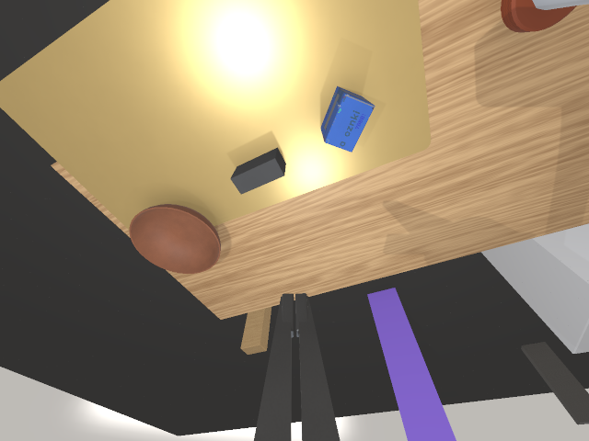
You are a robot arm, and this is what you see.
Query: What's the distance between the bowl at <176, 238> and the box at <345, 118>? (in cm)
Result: 44.7 centimeters.
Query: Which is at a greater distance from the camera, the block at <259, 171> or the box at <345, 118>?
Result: The block.
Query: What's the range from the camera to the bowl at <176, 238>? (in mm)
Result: 544 millimeters.
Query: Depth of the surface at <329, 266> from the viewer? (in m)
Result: 0.598 meters.
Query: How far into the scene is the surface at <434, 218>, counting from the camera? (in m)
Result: 0.504 meters.
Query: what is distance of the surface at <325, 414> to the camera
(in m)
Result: 0.091 meters.
